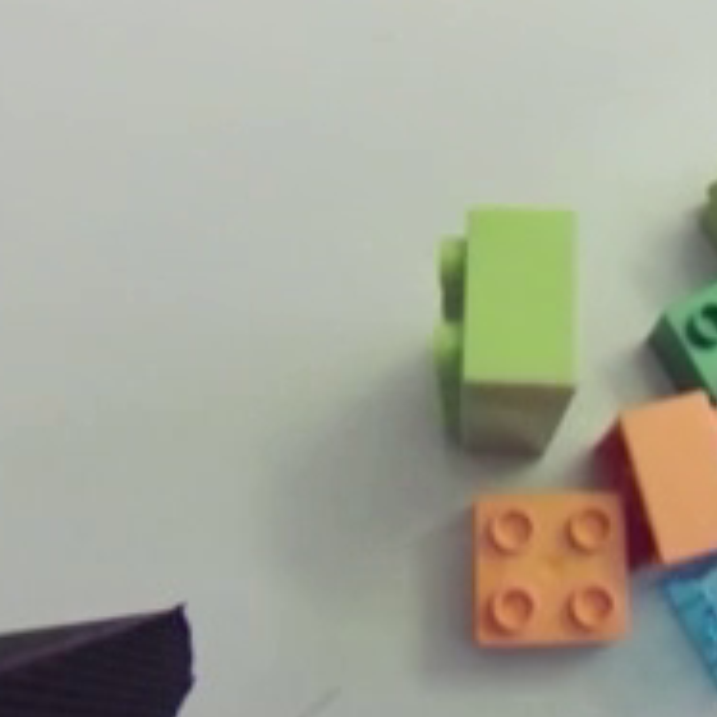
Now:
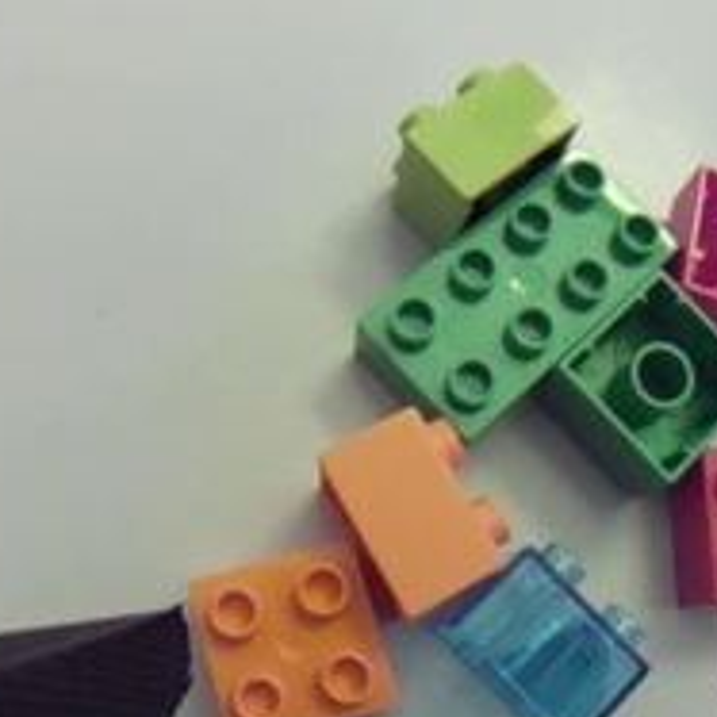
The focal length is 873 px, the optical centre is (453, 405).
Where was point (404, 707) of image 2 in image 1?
[624, 642]
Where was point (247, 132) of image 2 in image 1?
[585, 129]
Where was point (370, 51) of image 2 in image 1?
[698, 83]
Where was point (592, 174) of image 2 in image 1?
out of view
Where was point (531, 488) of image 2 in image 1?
out of view
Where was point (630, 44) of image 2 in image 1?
out of view
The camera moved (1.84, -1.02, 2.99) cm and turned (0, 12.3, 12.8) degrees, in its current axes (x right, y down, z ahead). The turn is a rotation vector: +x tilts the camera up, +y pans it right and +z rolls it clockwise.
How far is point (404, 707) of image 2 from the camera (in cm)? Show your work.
Match in image 1: (624, 642)
Lens distortion: too large to triangulate
Estimated depth ≈ 16.6 cm
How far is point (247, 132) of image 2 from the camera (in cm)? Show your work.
Match in image 1: (585, 129)
Lens distortion: too large to triangulate
Estimated depth ≈ 19.1 cm
